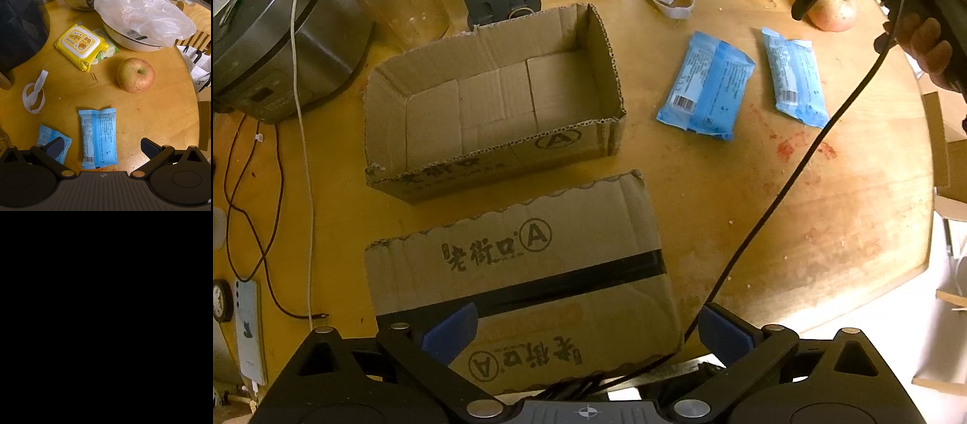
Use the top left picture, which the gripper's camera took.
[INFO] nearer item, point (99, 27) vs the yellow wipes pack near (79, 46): The yellow wipes pack near (79, 46).
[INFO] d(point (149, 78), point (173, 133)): 155 millimetres.
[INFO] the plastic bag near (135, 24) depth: 149 millimetres.
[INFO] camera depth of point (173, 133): 262 millimetres.
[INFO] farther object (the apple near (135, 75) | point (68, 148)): Point (68, 148).
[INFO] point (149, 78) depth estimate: 211 millimetres.
